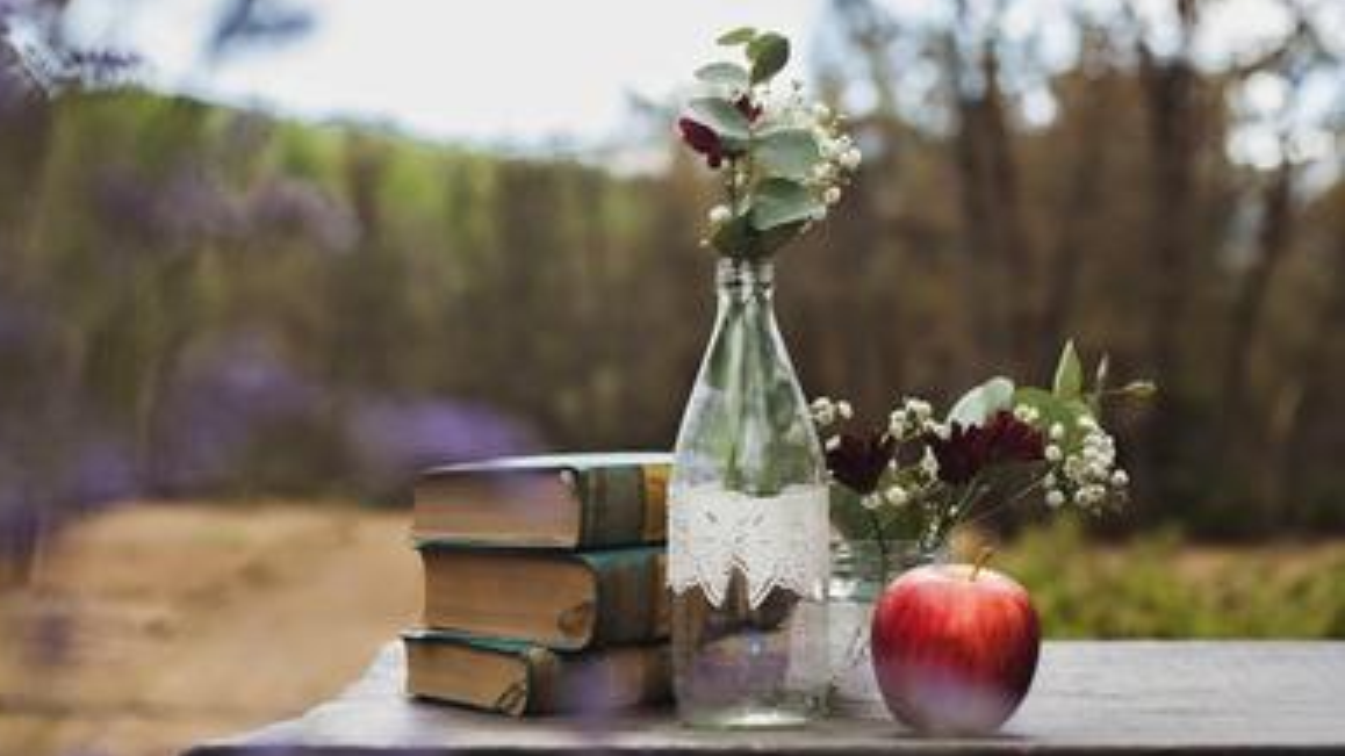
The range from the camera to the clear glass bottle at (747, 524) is 4.6 feet.
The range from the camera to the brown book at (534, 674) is 4.7 feet.
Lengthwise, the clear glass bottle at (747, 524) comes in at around 0.7 feet.
